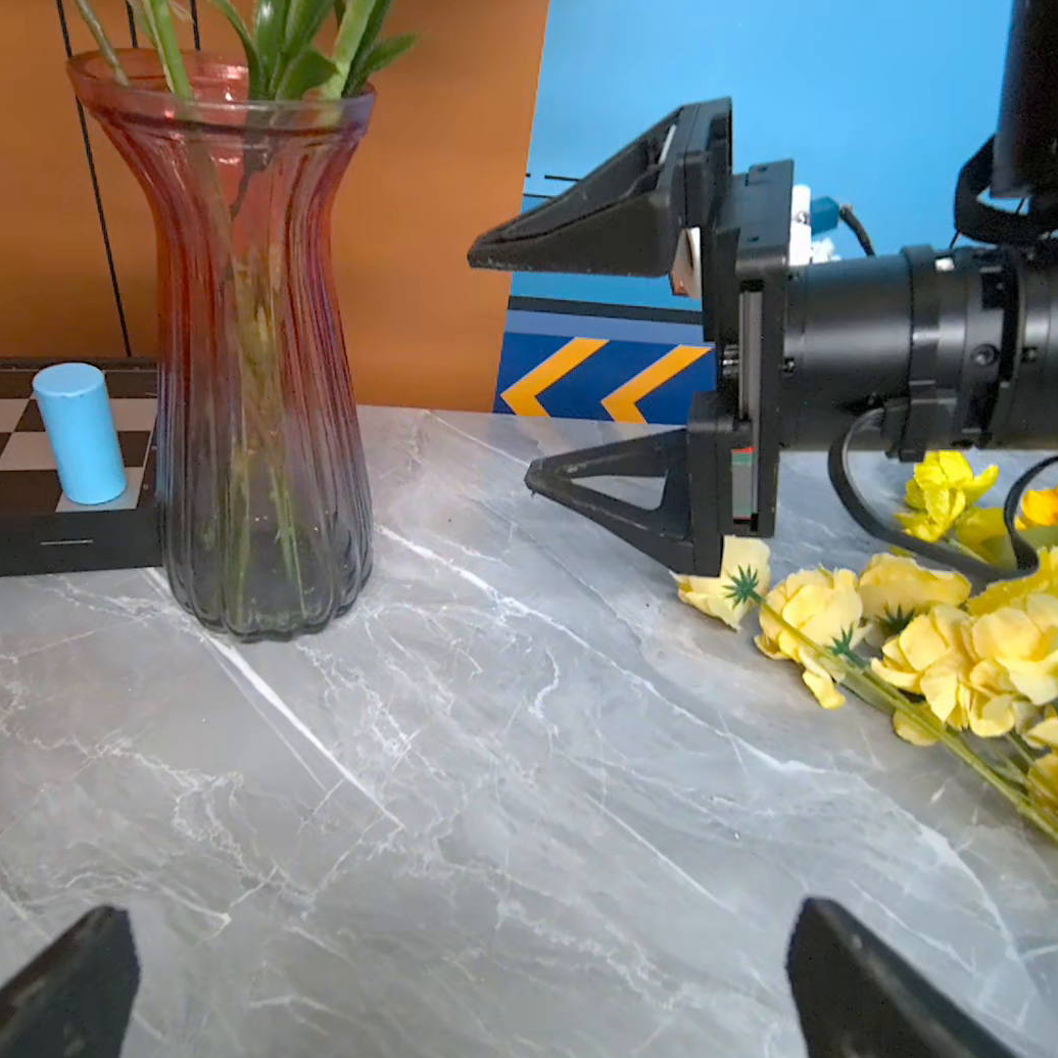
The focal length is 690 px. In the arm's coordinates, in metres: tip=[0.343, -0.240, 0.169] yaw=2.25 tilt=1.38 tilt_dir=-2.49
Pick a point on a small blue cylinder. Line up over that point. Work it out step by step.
Small blue cylinder: at (76, 412)
Where the gripper would land: below the image
Offset right in the image ≈ -0.170 m
Offset up in the image ≈ 0.239 m
Image right, in the arm's axes = (cos(yaw), sin(yaw)) = (cos(2.25), sin(2.25)) = (-0.628, 0.778)
Image up, in the arm's axes = (-sin(yaw), cos(yaw)) = (-0.778, -0.628)
Move = offset right * image right + offset up * image up = -0.170 * (-0.628, 0.778) + 0.239 * (-0.778, -0.628) = (-0.079, -0.282) m
Target = tip + move = (0.343, -0.240) + (-0.079, -0.282) = (0.264, -0.522) m
Distance to move = sqrt((-0.079)^2 + (-0.282)^2) = 0.293 m
Lined up before moving (within 0.02 m)? 0.293 >= 0.02, so no
